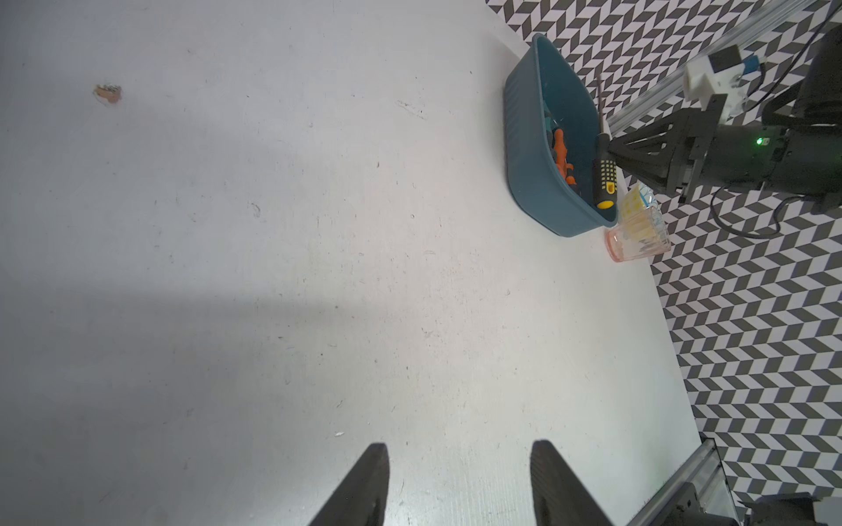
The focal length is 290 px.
**Question:** Need the vertical delta between the gripper's pointing axis and the black-and-yellow dotted handle at pixel [604, 182] in tool coordinates. Answer in mm. Use signs: + is down.
**Answer:** -16

**Question:** Tell me how much farther the gripper must advance to line up with the black-and-yellow dotted handle at pixel [604, 182]. Answer in mm.
**Answer:** 335

**Question:** How far sideways must you move the gripper to be aligned with the black-and-yellow dotted handle at pixel [604, 182] (mm)? Count left as positive.
**Answer:** -216

